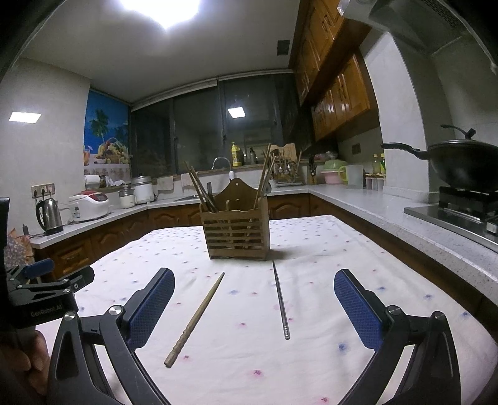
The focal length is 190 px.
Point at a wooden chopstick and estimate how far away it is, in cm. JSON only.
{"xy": [170, 360], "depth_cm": 15.4}
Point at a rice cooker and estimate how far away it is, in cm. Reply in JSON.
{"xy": [89, 204], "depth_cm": 97.6}
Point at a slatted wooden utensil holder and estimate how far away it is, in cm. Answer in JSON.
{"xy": [237, 231], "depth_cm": 42.1}
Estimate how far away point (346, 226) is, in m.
0.56
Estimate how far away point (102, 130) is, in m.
1.57
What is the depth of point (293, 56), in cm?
154.0
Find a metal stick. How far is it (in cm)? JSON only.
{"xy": [279, 291], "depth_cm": 29.0}
